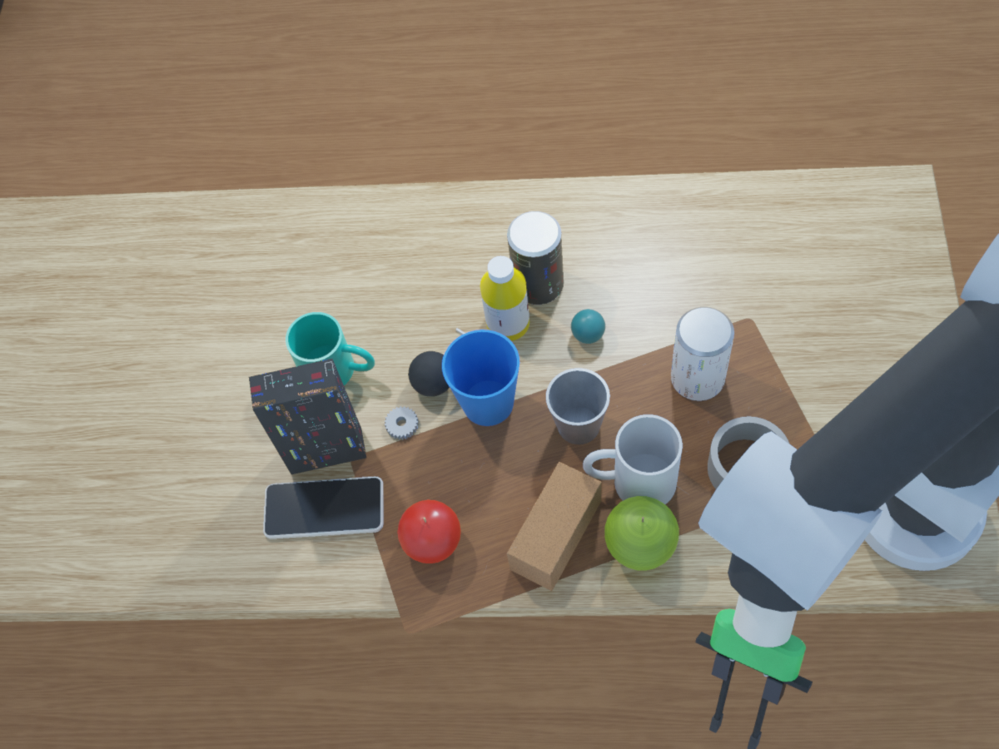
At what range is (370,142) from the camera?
101.41 inches

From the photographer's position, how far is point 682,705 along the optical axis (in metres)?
1.99

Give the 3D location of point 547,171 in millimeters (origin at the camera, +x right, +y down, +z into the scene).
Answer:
(100, -424, 2506)

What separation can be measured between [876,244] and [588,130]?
3.605ft

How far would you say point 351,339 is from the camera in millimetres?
1543

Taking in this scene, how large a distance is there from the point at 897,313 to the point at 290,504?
0.79 m

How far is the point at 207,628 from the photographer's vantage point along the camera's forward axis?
2.10 meters

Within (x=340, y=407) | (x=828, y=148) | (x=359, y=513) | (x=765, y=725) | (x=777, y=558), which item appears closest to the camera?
(x=777, y=558)

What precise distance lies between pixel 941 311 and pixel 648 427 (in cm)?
42.7

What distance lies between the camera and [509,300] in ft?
4.72

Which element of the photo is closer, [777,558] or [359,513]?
[777,558]

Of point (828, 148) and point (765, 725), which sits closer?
point (765, 725)

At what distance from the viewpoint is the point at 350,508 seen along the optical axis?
1426mm

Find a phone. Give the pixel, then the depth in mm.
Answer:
(324, 508), 1428 mm

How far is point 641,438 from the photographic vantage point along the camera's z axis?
139.4 cm

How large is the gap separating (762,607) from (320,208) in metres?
0.86

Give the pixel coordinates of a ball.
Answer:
(588, 326)

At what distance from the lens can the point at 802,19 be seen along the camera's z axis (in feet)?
8.68

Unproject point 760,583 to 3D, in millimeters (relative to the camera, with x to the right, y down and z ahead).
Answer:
(228, 183, 1048)
